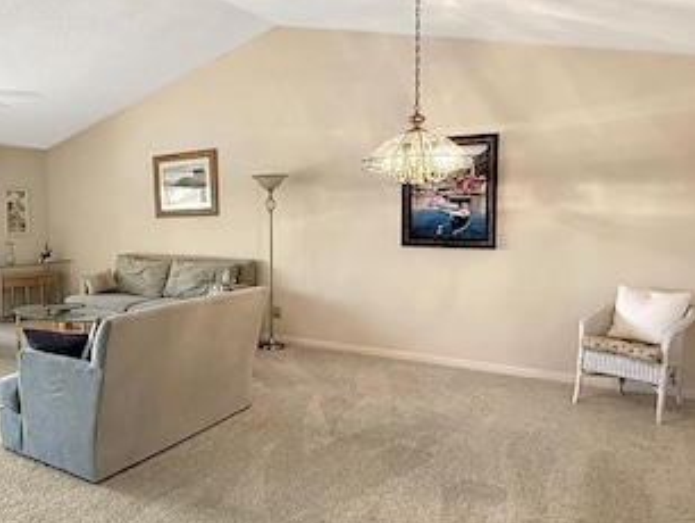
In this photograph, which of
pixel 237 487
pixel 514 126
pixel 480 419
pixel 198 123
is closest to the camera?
pixel 237 487

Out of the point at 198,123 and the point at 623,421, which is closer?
the point at 623,421

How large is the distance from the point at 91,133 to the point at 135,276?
7.20 ft

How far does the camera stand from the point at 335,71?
5862mm

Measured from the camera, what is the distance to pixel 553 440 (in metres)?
4.02

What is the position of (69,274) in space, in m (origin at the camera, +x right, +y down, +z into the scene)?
(-3.82, 0.17, 7.72)

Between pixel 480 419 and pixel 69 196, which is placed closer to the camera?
pixel 480 419

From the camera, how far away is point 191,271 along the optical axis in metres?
6.29

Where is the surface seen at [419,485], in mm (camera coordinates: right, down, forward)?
(313, 1121, 3243)

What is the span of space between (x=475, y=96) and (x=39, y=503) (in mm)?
4474

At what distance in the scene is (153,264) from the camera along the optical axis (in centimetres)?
654

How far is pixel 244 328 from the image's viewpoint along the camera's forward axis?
393 centimetres

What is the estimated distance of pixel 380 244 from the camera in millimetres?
5852

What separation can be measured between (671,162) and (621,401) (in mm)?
1736

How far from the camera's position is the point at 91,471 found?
2.91 meters

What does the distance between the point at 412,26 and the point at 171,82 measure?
2980 millimetres

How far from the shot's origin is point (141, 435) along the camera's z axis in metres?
3.19

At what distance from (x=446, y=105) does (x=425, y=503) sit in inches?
139

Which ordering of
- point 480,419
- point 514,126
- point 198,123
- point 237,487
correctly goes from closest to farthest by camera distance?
point 237,487 < point 480,419 < point 514,126 < point 198,123

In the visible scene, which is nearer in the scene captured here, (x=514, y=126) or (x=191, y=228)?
(x=514, y=126)

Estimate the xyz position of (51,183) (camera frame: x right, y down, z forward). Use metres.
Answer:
(-4.12, -1.09, 7.76)

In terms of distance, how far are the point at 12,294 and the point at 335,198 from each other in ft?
15.0

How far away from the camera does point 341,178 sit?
19.6ft
